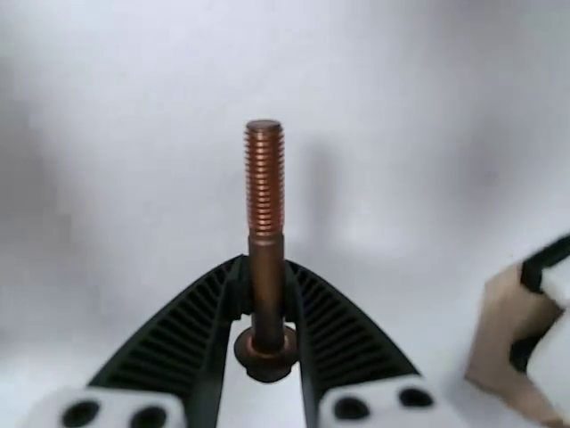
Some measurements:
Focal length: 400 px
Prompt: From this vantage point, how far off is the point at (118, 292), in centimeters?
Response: 16

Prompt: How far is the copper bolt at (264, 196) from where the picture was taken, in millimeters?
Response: 107

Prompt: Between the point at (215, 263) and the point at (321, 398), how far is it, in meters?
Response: 0.09

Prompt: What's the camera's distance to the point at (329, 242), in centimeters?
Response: 16

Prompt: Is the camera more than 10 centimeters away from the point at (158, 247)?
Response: Yes.

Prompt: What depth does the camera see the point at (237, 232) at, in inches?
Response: 6

